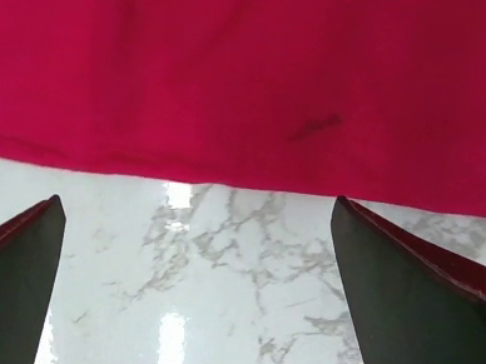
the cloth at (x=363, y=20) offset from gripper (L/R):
61 millimetres right
